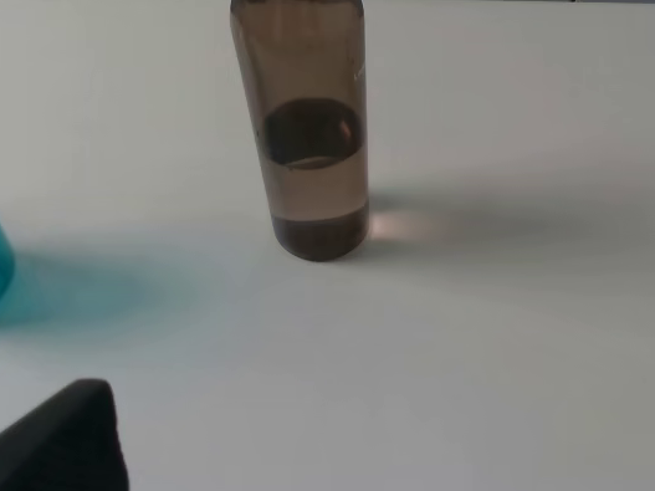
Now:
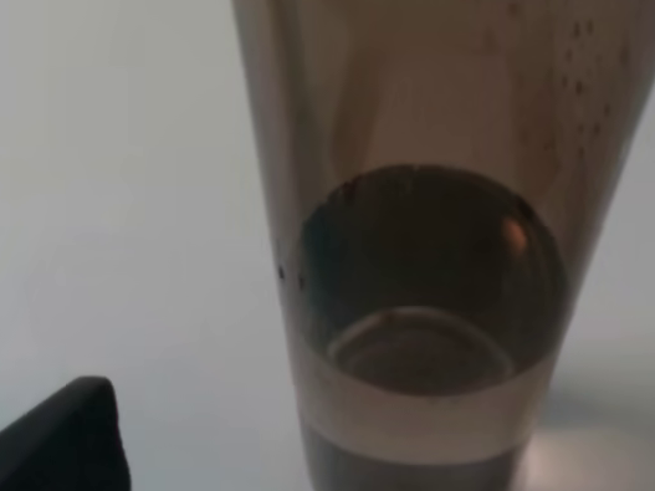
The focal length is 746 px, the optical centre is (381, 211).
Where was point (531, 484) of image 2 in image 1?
[376, 232]
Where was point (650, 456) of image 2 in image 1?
[427, 215]
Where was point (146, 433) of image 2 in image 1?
[199, 232]
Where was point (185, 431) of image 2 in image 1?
[217, 230]
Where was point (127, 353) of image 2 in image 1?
[182, 203]
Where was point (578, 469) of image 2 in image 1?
[396, 223]
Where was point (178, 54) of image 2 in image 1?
[172, 54]
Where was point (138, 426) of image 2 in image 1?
[195, 231]
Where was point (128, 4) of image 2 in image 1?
[134, 26]
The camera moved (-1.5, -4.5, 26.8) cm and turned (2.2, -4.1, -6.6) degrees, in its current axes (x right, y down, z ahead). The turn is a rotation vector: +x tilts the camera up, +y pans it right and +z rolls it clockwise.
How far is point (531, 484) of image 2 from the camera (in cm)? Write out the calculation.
Same point in image 1: (376, 232)
Lens distortion: small
Without the rotation = (376, 232) rotated by (-2.2, 4.1, 6.6) degrees = (425, 263)
Disparity in y = 263 - 484 = -221 px
Pixels from centre = 263 - 211 = 52 px
Depth = (focal length * move down - pixels from centre * move ahead) / disparity = (746 * (-4.5) - 52 * 26.8) / (-221) = (-3357 - 1393.6) / (-221) = -4750.6 / (-221) = 21.5 cm
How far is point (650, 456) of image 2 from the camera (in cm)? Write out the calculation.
Same point in image 1: (427, 215)
Lens distortion: small
Without the rotation = (427, 215) rotated by (-2.2, 4.1, 6.6) degrees = (478, 252)
Disparity in y = 252 - 456 = -204 px
Pixels from centre = 252 - 211 = 41 px
Depth = (focal length * move down - pixels from centre * move ahead) / disparity = (746 * (-4.5) - 41 * 26.8) / (-204) = (-3357 - 1098.8) / (-204) = -4455.8 / (-204) = 21.8 cm
